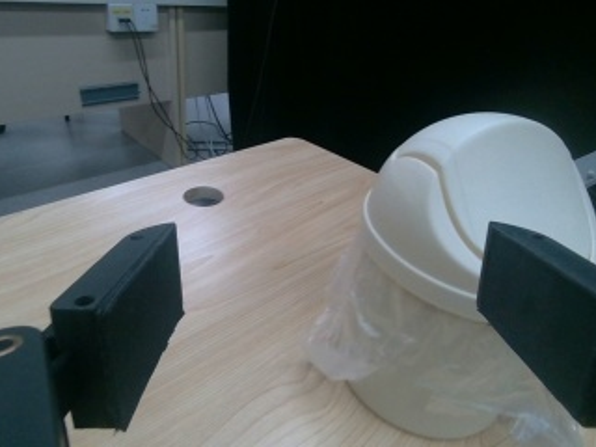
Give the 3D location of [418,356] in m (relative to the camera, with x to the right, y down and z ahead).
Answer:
(0.065, 0.073, 0.222)

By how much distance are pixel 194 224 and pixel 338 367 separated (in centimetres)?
25.3

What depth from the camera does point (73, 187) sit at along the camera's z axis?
162.4 centimetres

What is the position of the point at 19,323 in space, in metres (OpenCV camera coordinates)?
(-0.220, 0.079, 0.312)

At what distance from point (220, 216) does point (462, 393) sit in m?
0.32

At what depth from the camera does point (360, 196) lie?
1.824 ft

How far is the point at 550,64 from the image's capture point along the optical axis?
86.9 centimetres

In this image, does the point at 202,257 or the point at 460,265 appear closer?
the point at 460,265

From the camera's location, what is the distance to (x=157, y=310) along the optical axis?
83mm

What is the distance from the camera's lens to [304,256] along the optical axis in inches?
16.90

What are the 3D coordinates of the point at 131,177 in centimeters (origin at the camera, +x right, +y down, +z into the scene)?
(-72.6, -19.8, 173.8)

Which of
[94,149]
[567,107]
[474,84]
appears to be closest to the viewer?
[567,107]

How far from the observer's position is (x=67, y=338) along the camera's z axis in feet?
0.21

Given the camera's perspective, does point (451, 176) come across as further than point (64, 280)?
No

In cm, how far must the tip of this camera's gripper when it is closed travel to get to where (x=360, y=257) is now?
14.2

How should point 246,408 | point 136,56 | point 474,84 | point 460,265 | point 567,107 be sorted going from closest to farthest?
point 460,265, point 246,408, point 567,107, point 474,84, point 136,56

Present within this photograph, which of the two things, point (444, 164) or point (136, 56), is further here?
point (136, 56)

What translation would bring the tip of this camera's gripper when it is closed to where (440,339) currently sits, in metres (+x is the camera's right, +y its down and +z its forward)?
(0.069, 0.054, 0.102)

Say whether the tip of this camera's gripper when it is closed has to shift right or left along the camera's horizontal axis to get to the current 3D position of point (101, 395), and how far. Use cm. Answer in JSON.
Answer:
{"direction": "left", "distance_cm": 4.0}

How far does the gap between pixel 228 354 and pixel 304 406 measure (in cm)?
7.1

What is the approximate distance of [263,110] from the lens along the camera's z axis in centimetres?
157.0

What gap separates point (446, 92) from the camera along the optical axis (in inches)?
42.28

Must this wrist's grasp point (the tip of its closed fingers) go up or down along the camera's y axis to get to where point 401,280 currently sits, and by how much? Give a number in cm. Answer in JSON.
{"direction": "down", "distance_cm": 2.3}

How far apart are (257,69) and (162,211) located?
3.825 ft

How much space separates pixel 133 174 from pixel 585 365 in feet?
6.19

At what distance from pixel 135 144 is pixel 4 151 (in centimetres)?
56.6

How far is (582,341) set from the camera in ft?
0.23
